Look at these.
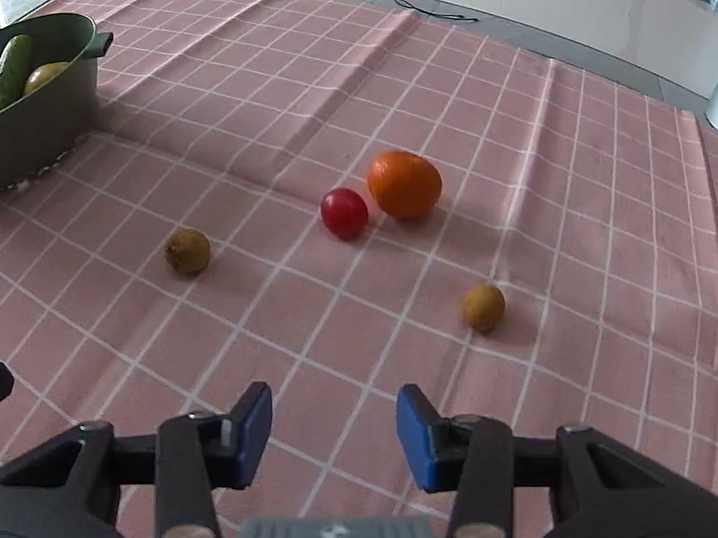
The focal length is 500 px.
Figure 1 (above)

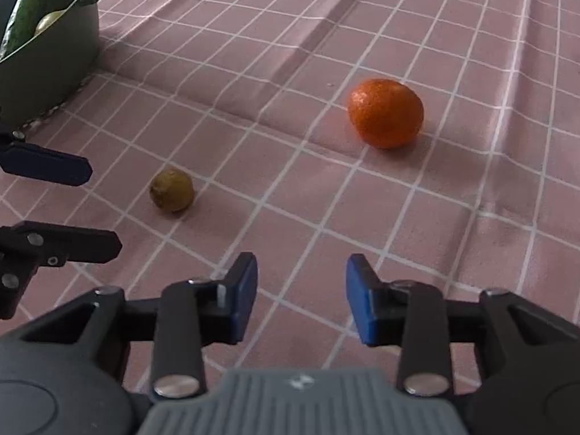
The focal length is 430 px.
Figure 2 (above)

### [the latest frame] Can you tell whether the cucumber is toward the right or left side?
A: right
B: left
B

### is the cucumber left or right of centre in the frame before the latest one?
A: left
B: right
A

